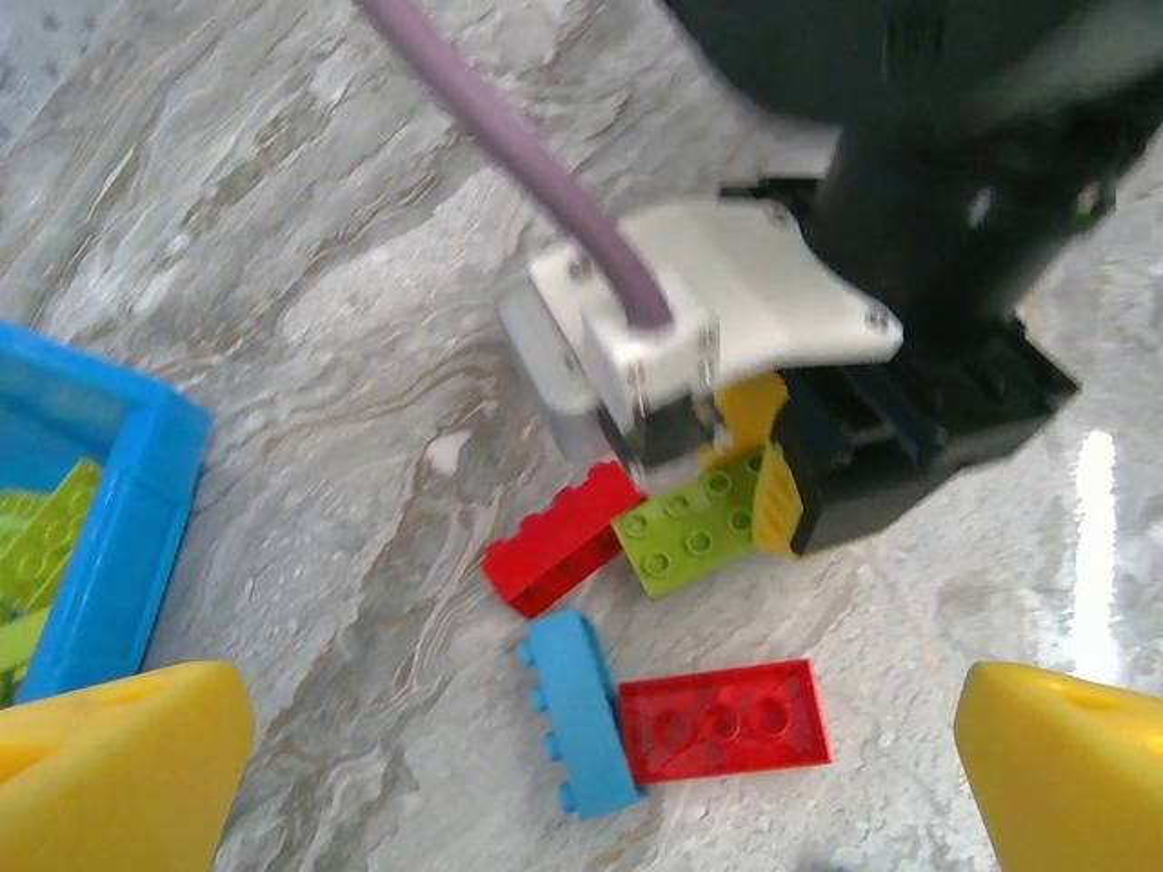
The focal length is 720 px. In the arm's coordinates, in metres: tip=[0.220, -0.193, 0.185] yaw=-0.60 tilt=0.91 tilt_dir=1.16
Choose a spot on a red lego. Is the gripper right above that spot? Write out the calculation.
Red lego: pixel (729, 722)
Spot straight below the gripper: (712, 748)
Gap right in the image ≈ 0.007 m
Gap up in the image ≈ 0.008 m
Image right, in the arm's axes = (cos(yaw), sin(yaw)) = (cos(-0.60), sin(-0.60)) = (0.825, -0.565)
Image up, in the arm's axes = (-sin(yaw), cos(yaw)) = (0.565, 0.825)
Move = gap right · image right + gap up · image up = 0.007 · (0.825, -0.565) + 0.008 · (0.565, 0.825) = (0.010, 0.003) m
New position = tip + move = (0.220, -0.193) + (0.010, 0.003) = (0.230, -0.190) m
Length of the move = √(0.010² + 0.003²) = 0.010 m
Lined up (within 0.02 m)? 0.010 < 0.02, so yes
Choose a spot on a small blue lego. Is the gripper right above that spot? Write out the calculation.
Small blue lego: pixel (564, 653)
Spot straight below the gripper: (712, 748)
Gap right in the image ≈ -0.046 m
Gap up in the image ≈ 0.029 m
Image right, in the arm's axes = (cos(yaw), sin(yaw)) = (cos(-0.60), sin(-0.60)) = (0.825, -0.565)
Image up, in the arm's axes = (-sin(yaw), cos(yaw)) = (0.565, 0.825)
Move = gap right · image right + gap up · image up = -0.046 · (0.825, -0.565) + 0.029 · (0.565, 0.825) = (-0.022, 0.050) m
New position = tip + move = (0.220, -0.193) + (-0.022, 0.050) = (0.198, -0.143) m
Length of the move = √((-0.022)² + 0.050²) = 0.055 m
Lined up (within 0.02 m)? 0.055 ≥ 0.02, so no
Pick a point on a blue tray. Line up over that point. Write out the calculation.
Blue tray: pixel (69, 407)
Spot straight below the gripper: (712, 748)
Gap right in the image ≈ -0.255 m
Gap up in the image ≈ 0.130 m
Image right, in the arm's axes = (cos(yaw), sin(yaw)) = (cos(-0.60), sin(-0.60)) = (0.825, -0.565)
Image up, in the arm's axes = (-sin(yaw), cos(yaw)) = (0.565, 0.825)
Move = gap right · image right + gap up · image up = -0.255 · (0.825, -0.565) + 0.130 · (0.565, 0.825) = (-0.137, 0.251) m
New position = tip + move = (0.220, -0.193) + (-0.137, 0.251) = (0.083, 0.058) m
Length of the move = √((-0.137)² + 0.251²) = 0.286 m
Lined up before the move (within 0.02 m)? 0.286 ≥ 0.02, so no
